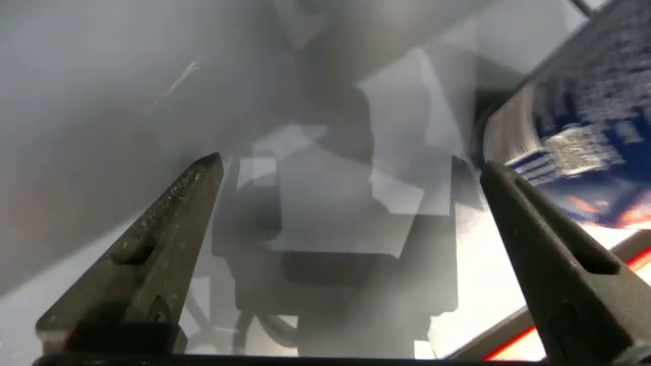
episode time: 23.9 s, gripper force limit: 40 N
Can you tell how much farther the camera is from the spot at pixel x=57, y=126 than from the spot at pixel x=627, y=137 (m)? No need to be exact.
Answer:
That's about 0.09 metres.
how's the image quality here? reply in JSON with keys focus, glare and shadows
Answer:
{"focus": "soft, container print is blurry", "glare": "bright patches on the surface", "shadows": "gripper-shaped shadow or reflection in the middle"}
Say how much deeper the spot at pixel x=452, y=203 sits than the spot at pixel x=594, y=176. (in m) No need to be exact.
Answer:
by 0.06 metres
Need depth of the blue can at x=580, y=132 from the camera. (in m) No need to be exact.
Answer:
Roughly 0.09 metres from the viewpoint.
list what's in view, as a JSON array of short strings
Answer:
["two dark gripper fingers", "blue printed container", "shiny grey surface", "red-edged strip"]
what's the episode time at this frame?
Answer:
The episode time is 23.9 s.
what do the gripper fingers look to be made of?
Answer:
Dark metal or hard plastic
